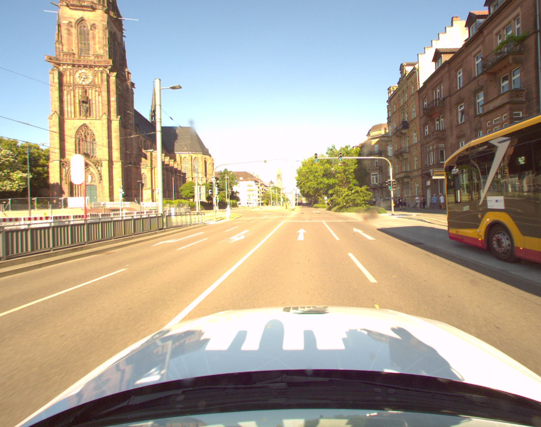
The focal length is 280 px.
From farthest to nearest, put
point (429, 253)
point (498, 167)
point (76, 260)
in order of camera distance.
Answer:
1. point (76, 260)
2. point (429, 253)
3. point (498, 167)

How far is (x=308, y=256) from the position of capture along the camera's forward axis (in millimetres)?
7834

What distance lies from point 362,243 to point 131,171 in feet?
237

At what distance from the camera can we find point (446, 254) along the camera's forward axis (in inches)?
293

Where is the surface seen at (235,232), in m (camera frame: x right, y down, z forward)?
(-1.78, 0.99, 15.60)

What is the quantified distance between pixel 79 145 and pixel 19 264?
218ft

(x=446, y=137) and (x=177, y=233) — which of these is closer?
(x=177, y=233)

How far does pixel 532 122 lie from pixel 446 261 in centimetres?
352

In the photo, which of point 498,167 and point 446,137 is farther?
point 446,137

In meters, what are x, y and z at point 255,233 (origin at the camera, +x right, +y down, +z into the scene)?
(-0.65, 0.98, 14.57)

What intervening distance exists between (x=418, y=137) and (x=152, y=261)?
37995 mm

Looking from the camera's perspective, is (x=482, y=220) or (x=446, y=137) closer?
(x=482, y=220)

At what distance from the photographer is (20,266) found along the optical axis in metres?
8.59

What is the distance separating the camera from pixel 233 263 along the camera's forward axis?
7.28 meters

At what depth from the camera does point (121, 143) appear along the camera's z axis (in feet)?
228

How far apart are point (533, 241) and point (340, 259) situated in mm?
4163

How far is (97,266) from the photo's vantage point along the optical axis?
27.6 ft

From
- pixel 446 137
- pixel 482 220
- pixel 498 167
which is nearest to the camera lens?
pixel 498 167

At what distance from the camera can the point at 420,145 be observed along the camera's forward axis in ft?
115

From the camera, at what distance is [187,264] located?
25.5 feet

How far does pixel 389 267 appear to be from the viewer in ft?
20.6

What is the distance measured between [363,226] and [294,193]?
41.1 metres

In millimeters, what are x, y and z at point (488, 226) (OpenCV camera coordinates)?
(5738, 339, 6703)
